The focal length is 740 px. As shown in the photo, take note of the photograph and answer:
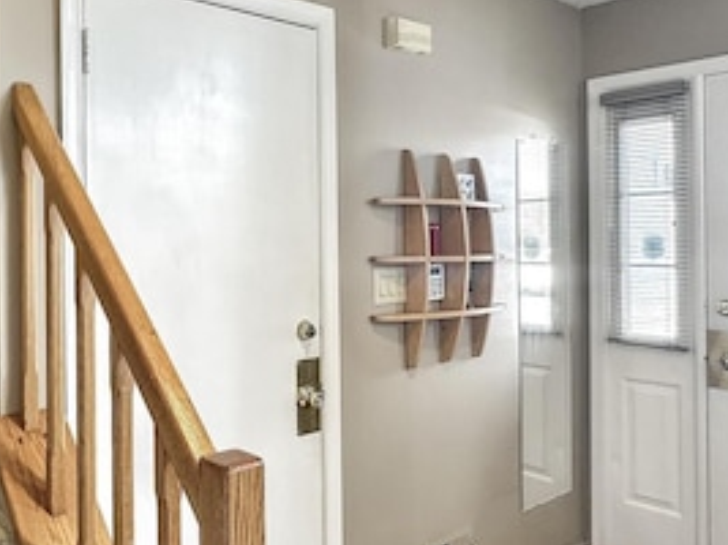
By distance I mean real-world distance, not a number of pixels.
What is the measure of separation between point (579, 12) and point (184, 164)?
2295 millimetres

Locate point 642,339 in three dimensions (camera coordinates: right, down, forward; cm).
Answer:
(113, 27, 330)

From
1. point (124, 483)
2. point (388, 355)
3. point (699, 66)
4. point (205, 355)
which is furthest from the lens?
point (699, 66)

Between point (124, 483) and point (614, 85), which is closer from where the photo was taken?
point (124, 483)

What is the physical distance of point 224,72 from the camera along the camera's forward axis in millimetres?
2001

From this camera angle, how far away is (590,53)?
3.46 m

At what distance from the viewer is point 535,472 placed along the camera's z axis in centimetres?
319

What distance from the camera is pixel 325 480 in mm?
2282

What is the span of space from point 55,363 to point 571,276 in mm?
2466

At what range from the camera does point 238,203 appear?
6.71 ft

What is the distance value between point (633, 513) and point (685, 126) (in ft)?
5.32

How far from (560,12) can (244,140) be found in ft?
6.31

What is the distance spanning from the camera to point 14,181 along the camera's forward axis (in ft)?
5.18

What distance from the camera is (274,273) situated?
214 centimetres

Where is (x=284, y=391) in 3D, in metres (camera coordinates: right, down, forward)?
(-0.25, 0.34, 2.17)

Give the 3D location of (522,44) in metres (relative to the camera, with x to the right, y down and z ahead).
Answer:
(0.62, -0.94, 3.13)

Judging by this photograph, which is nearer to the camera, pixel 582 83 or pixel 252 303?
pixel 252 303

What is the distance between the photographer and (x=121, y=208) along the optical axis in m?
1.77

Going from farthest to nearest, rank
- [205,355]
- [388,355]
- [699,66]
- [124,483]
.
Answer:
[699,66], [388,355], [205,355], [124,483]

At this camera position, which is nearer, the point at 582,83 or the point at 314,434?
the point at 314,434

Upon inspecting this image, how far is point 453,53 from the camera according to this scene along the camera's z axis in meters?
2.78

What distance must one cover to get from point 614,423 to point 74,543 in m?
2.56

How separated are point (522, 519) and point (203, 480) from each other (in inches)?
94.3
